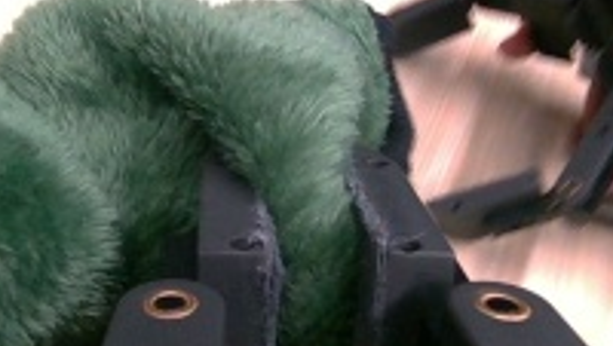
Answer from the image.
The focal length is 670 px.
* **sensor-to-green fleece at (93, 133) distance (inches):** 4
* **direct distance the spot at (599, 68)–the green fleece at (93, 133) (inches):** 8
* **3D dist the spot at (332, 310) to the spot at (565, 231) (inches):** 9
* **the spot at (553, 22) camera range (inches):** 11
